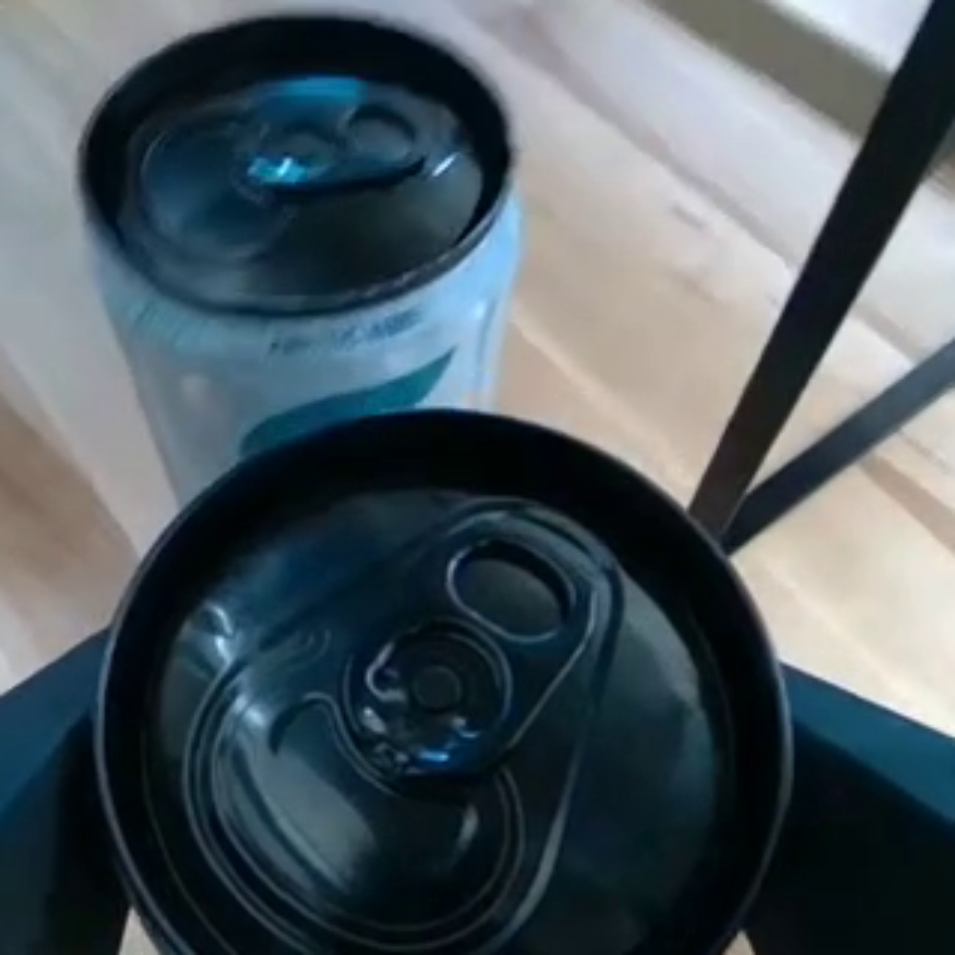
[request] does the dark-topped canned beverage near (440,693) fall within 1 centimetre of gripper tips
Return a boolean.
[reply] False
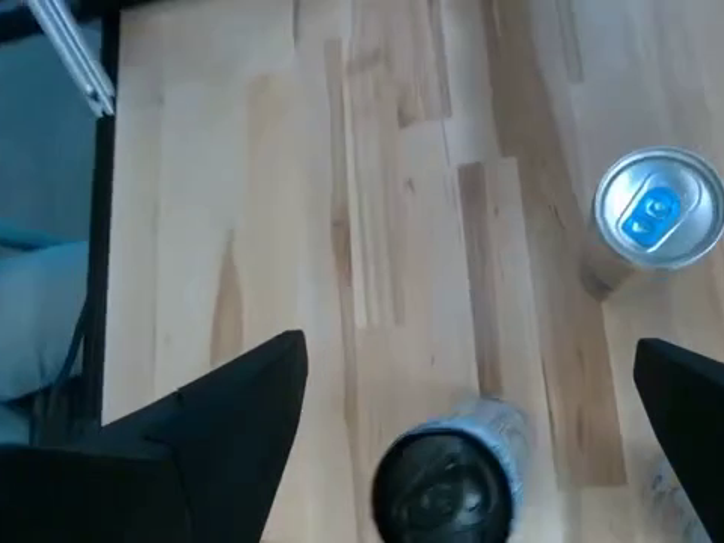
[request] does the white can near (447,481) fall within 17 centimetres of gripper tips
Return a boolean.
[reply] True
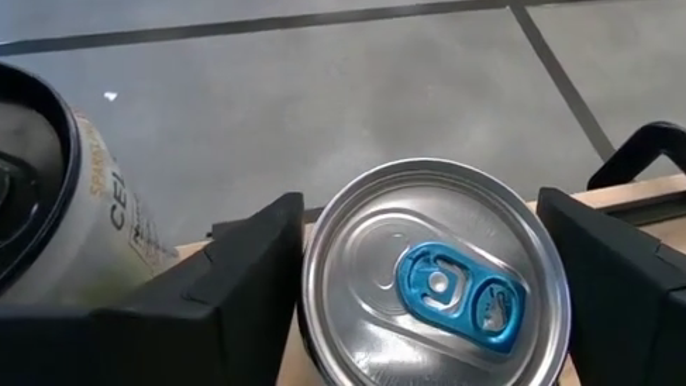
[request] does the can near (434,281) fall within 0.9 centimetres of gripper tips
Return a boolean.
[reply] False
